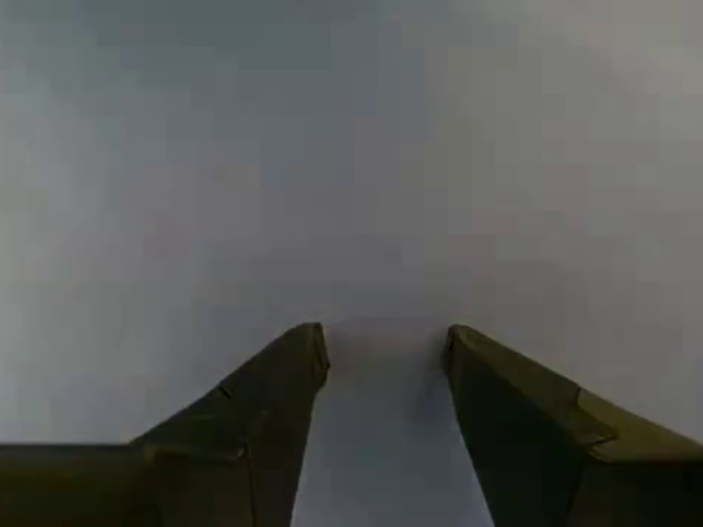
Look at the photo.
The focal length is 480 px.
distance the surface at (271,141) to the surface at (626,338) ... 0.100m
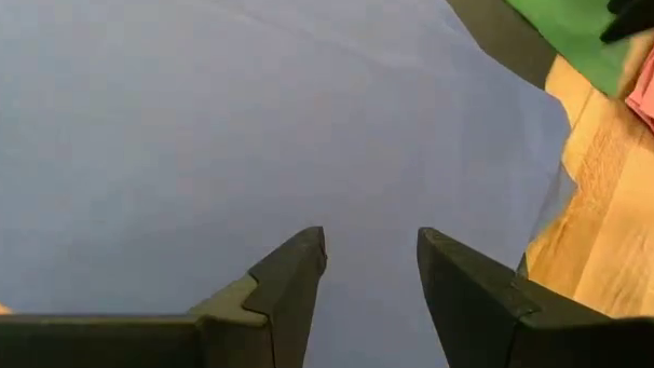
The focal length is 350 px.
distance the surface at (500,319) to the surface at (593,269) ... 0.188m
